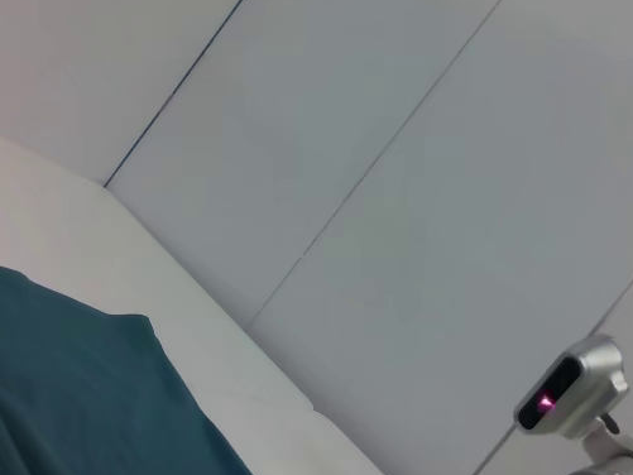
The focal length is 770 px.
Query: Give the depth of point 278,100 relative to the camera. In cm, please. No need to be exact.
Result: Depth: 119 cm.
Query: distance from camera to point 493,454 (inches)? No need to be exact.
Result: About 37 in from the camera.
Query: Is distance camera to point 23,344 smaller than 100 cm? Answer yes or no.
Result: yes
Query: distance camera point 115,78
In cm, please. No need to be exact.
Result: Around 119 cm.
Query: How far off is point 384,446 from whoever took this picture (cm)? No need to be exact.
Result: It's 101 cm away.
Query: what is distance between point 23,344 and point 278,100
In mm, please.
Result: I get 688 mm.
